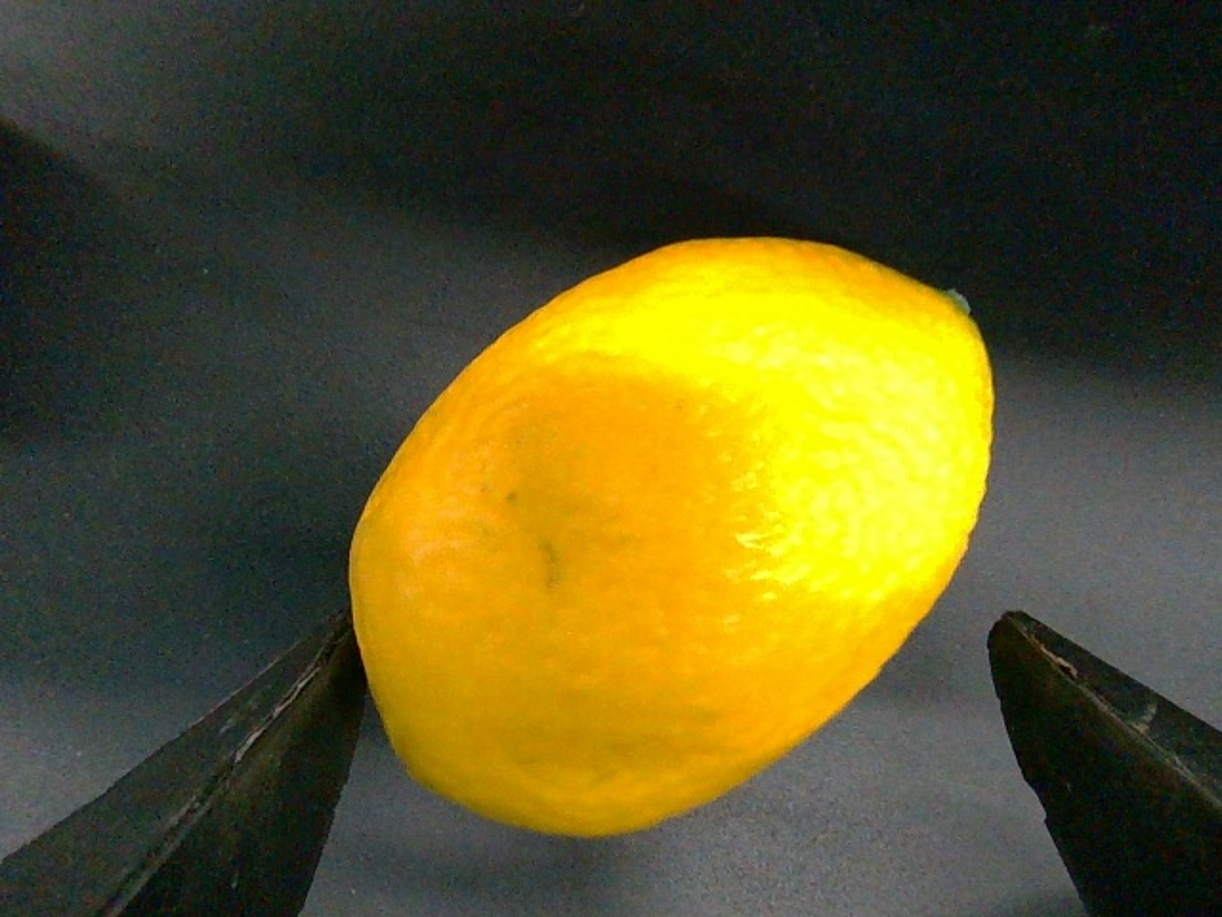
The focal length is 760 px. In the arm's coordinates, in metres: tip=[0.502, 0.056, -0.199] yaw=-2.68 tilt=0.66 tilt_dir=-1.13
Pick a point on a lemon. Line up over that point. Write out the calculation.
Lemon: pixel (669, 537)
Spot straight below the gripper: (670, 638)
Gap right in the picture ~ -0.003 m
Gap up in the picture ~ 0.013 m
Picture right, in the arm's axes = (cos(yaw), sin(yaw)) = (cos(-2.68), sin(-2.68)) = (-0.895, -0.445)
Picture up, in the arm's axes = (-sin(yaw), cos(yaw)) = (0.445, -0.895)
Move = gap right * picture right + gap up * picture up = -0.003 * (-0.895, -0.445) + 0.013 * (0.445, -0.895) = (0.008, -0.010) m
Goal = tip + move = (0.502, 0.056) + (0.008, -0.010) = (0.510, 0.046) m
Distance to move = sqrt(0.008**2 + (-0.010)**2) = 0.013 m
Lined up before moving (within 0.02 m)? 0.013 < 0.02, so yes
